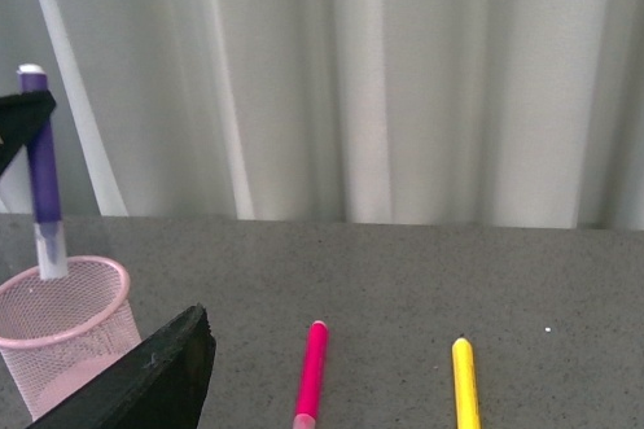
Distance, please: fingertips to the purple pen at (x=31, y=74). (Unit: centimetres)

32.8 cm.

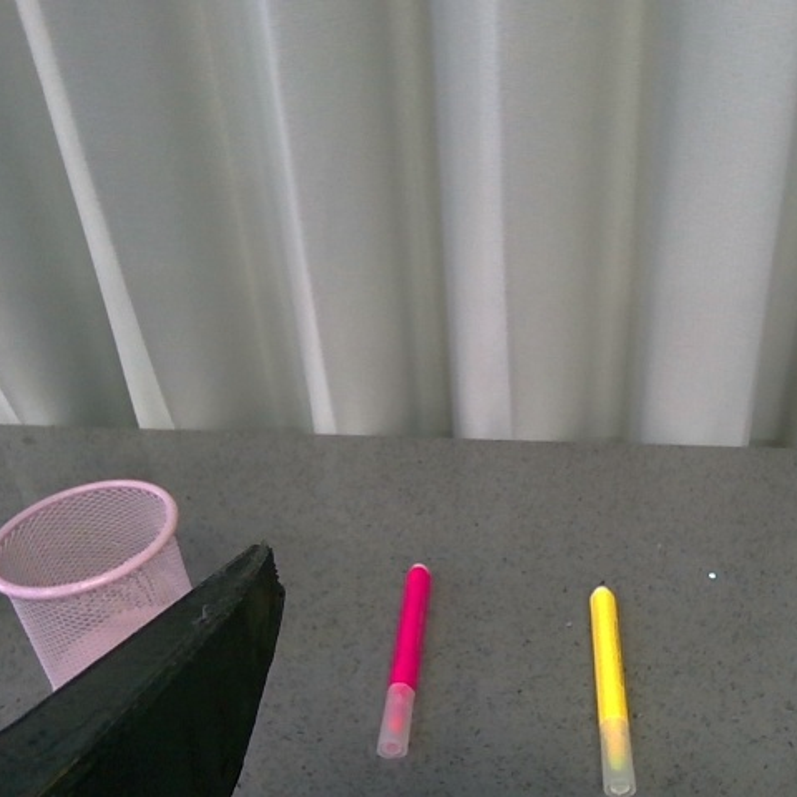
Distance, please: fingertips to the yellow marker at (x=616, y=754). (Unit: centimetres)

31.5 cm.

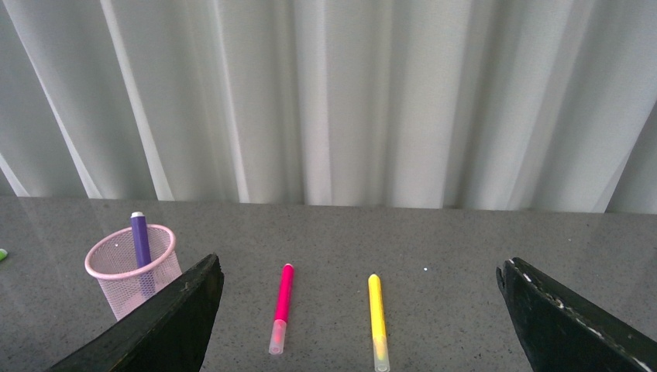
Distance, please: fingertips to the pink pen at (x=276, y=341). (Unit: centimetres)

32.6 cm.

